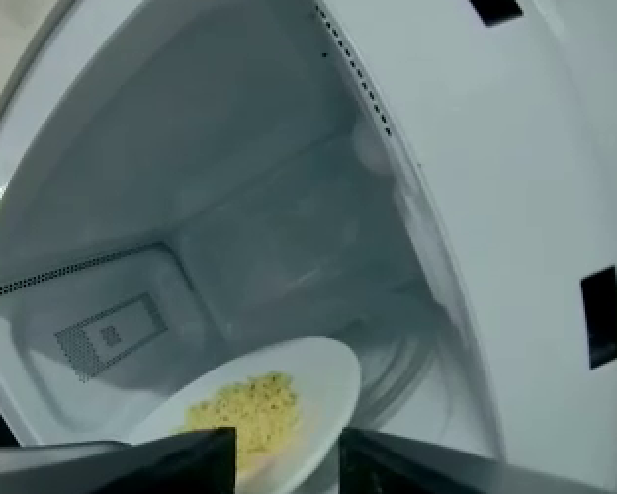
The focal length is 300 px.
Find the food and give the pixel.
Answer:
(246, 410)

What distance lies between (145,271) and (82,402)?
0.573 feet

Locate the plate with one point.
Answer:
[311, 372]

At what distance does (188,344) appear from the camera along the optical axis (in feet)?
1.155

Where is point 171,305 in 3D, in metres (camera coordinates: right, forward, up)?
(-0.180, 0.361, -0.075)

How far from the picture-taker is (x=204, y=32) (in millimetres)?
90

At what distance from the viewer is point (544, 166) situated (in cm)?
5.3

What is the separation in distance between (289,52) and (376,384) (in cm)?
17.4

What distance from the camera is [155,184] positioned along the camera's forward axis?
21.3cm

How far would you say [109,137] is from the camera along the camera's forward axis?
4.70 inches

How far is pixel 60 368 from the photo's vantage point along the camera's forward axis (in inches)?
7.93

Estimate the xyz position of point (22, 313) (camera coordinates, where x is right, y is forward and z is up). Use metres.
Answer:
(-0.237, 0.181, -0.049)

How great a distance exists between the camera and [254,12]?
91mm

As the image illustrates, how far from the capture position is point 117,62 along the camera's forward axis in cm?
8.0

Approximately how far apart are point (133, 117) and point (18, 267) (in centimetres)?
17.3

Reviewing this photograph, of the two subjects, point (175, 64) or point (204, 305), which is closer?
point (175, 64)

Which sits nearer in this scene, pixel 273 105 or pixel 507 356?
pixel 507 356

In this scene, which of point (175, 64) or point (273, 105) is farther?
point (273, 105)
